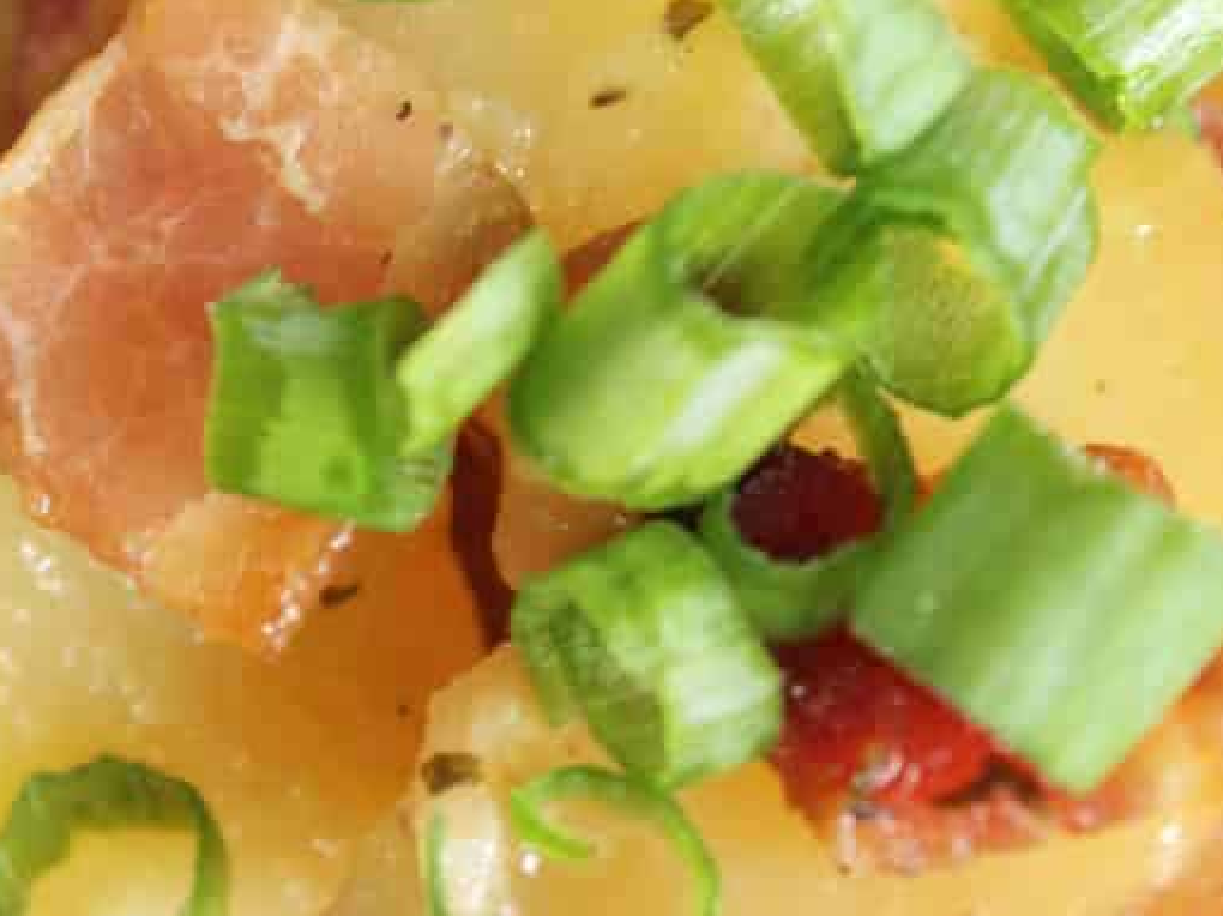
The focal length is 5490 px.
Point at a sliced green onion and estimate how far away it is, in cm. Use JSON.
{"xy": [1053, 600], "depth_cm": 18.0}
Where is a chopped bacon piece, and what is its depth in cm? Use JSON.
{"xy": [181, 233], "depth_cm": 19.3}
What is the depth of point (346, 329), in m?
0.186
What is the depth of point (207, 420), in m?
0.190
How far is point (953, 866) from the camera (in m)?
0.185
